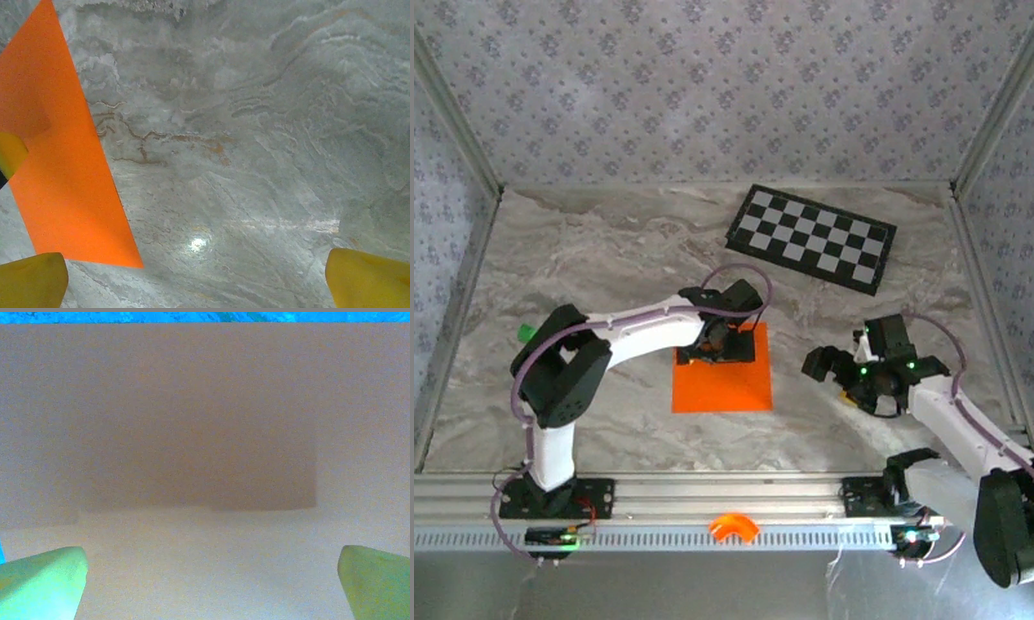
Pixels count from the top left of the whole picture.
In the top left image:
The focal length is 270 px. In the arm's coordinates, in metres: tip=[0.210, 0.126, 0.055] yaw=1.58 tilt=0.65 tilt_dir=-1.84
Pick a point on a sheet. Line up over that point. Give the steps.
Sheet: pixel (51, 155)
Spot straight below the gripper: (249, 216)
Offset right in the picture ~ -0.182 m
Offset up in the picture ~ 0.007 m
Picture right, in the arm's axes = (cos(yaw), sin(yaw)) = (cos(1.58), sin(1.58)) = (-0.009, 1.000)
Picture up, in the arm's axes = (-sin(yaw), cos(yaw)) = (-1.000, -0.009)
Move = offset right * picture right + offset up * picture up = -0.182 * (-0.009, 1.000) + 0.007 * (-1.000, -0.009) = (-0.005, -0.182) m
New position = tip + move = (0.210, 0.126) + (-0.005, -0.182) = (0.205, -0.056) m
Length of the move = sqrt((-0.005)**2 + (-0.182)**2) = 0.182 m
Lined up to begin with (within 0.02 m)? 0.182 >= 0.02, so no
